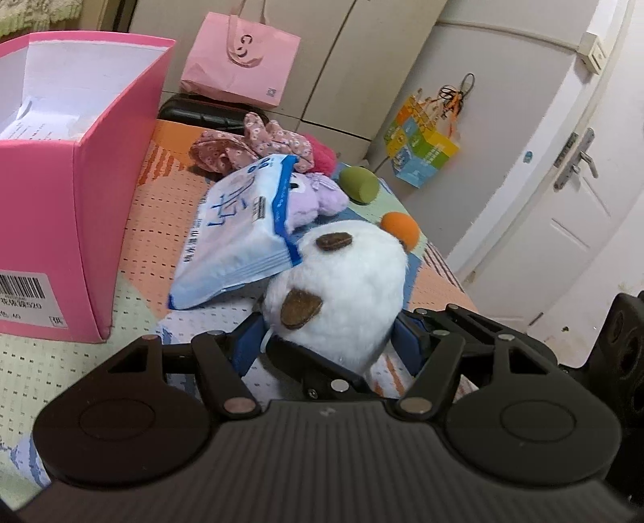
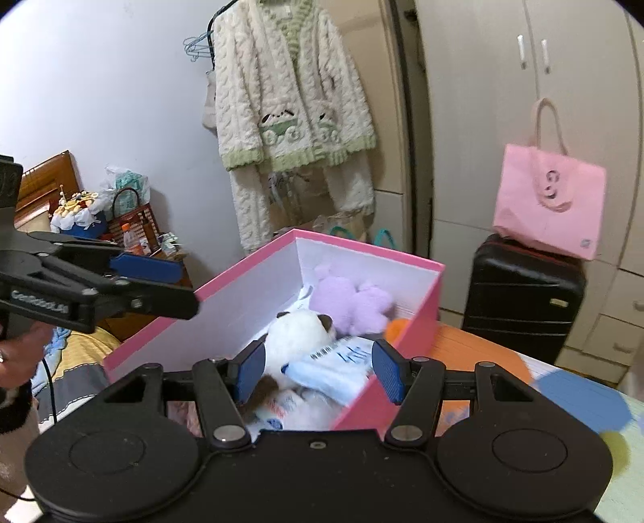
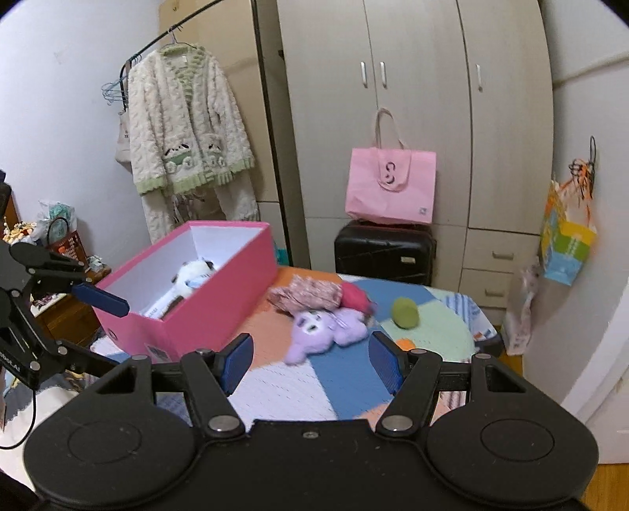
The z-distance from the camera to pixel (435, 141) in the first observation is 796 mm.
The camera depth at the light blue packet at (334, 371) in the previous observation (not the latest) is 246 mm.
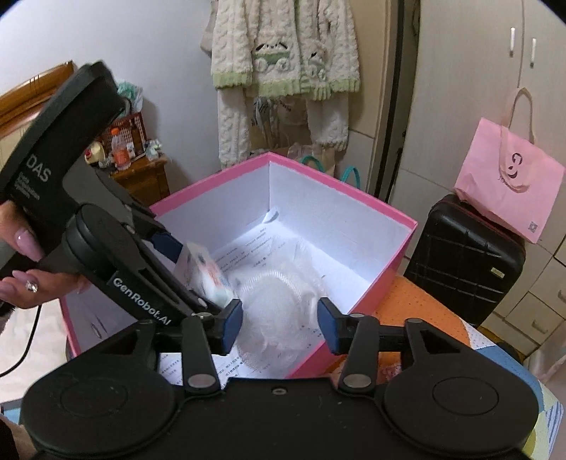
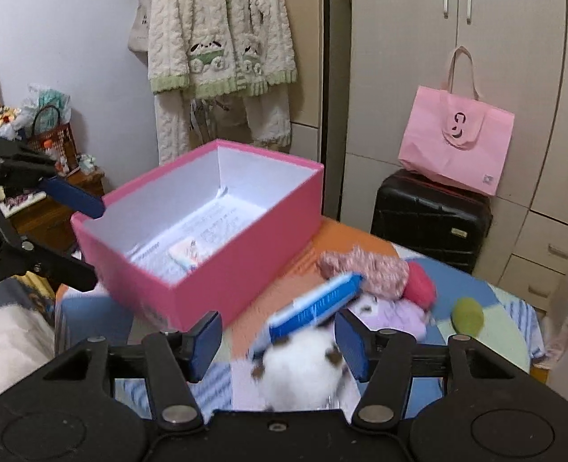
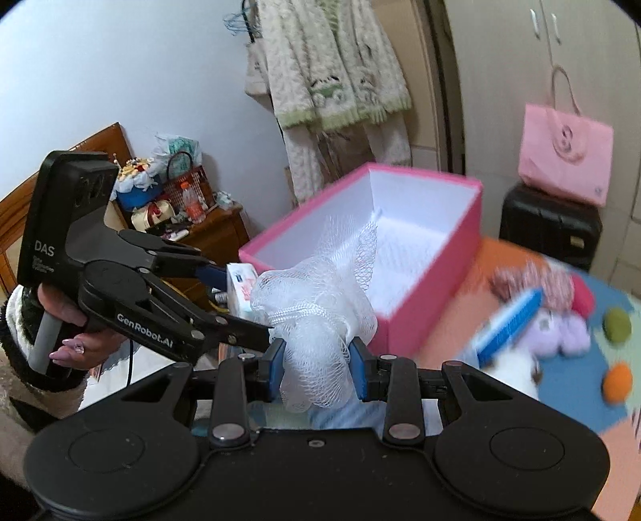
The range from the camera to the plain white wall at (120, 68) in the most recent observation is 876 mm.
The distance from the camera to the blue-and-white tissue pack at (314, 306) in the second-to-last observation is 309 mm.
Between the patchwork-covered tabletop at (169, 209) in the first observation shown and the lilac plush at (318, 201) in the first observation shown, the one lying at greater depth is the lilac plush.
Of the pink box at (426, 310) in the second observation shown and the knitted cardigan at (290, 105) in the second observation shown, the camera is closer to the pink box.
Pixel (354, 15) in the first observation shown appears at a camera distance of 823 mm.
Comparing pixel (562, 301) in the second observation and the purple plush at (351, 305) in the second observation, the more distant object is pixel (562, 301) in the second observation.
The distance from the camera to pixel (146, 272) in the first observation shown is 165 mm.
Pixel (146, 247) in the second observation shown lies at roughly 1028 mm from the camera.
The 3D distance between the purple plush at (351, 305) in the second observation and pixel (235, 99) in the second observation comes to 728 mm.
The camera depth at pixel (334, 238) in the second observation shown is 358 mm.
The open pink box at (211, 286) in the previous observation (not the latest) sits 309 mm from the camera.
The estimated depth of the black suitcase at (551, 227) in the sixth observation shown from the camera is 682 mm.
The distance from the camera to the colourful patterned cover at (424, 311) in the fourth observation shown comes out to 282 mm.
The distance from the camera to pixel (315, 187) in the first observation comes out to 265 mm.
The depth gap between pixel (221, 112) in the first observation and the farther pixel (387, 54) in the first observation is 189 mm.
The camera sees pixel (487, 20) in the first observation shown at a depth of 703 mm.
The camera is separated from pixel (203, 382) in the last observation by 88 mm.
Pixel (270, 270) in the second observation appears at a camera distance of 381 mm.
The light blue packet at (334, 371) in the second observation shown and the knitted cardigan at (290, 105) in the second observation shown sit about 846 mm from each other.
